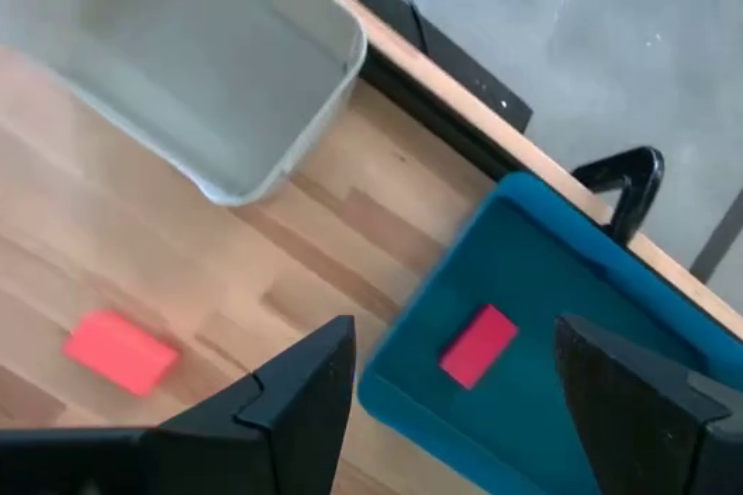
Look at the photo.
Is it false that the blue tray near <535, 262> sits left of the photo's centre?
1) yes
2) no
1)
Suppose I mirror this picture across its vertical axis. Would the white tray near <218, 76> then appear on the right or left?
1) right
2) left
1)
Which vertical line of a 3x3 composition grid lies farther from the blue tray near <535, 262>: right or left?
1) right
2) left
2)
